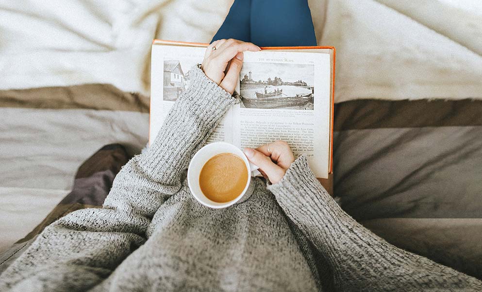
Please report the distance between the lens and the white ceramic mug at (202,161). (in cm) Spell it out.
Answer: Fifty centimetres
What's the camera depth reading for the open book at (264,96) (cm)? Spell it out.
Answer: Fifty-six centimetres
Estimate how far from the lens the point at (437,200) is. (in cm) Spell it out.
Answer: Fifty-nine centimetres
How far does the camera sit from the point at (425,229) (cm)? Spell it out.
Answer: Fifty-eight centimetres
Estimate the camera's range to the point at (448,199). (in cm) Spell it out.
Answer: Fifty-nine centimetres
